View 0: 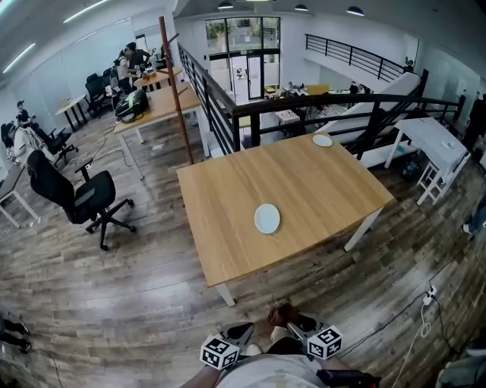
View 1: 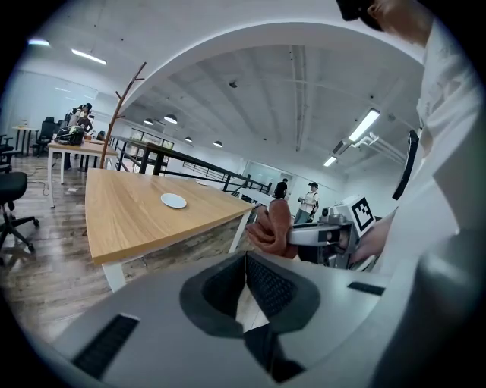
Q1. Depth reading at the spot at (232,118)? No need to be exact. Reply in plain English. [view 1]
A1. Its depth is about 4.4 m.

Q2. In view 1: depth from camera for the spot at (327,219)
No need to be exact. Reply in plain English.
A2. It's about 0.2 m away.

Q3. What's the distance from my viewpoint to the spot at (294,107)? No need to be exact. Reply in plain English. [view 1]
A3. Its depth is about 2.7 m.

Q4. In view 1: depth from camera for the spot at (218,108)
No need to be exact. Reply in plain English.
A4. The spot at (218,108) sits about 3.8 m away.

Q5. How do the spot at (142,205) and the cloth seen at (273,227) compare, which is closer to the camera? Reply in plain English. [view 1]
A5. the cloth seen at (273,227)

